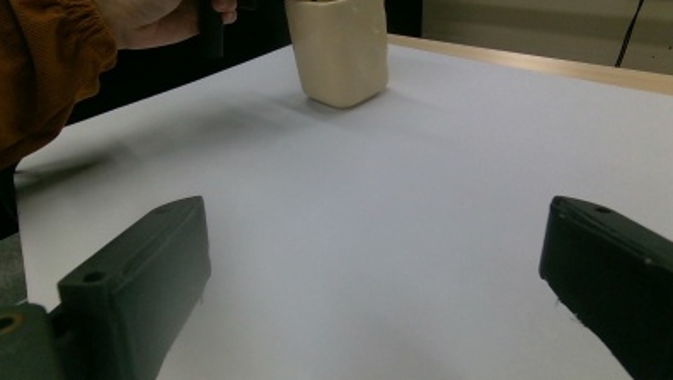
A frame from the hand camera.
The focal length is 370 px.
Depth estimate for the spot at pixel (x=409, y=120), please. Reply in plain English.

In camera coordinates, the spot at pixel (x=409, y=120) has a depth of 0.362 m.

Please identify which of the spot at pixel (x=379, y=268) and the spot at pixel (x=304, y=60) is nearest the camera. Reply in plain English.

Of the spot at pixel (x=379, y=268) and the spot at pixel (x=304, y=60), the one in front from the camera's view is the spot at pixel (x=379, y=268).

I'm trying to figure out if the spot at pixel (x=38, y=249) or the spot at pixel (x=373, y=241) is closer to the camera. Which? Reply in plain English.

Of the spot at pixel (x=38, y=249) and the spot at pixel (x=373, y=241), the one in front from the camera's view is the spot at pixel (x=373, y=241).

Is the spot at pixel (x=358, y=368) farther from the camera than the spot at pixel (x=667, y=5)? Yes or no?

no

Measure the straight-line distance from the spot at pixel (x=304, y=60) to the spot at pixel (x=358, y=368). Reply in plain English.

The segment joining the spot at pixel (x=304, y=60) and the spot at pixel (x=358, y=368) has a length of 0.315 m.

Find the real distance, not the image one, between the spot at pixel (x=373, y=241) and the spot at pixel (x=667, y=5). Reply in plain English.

The direct distance between the spot at pixel (x=373, y=241) and the spot at pixel (x=667, y=5) works out to 1.369 m.

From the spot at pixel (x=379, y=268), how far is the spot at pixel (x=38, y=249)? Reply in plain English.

The spot at pixel (x=379, y=268) and the spot at pixel (x=38, y=249) sit about 0.265 m from each other.

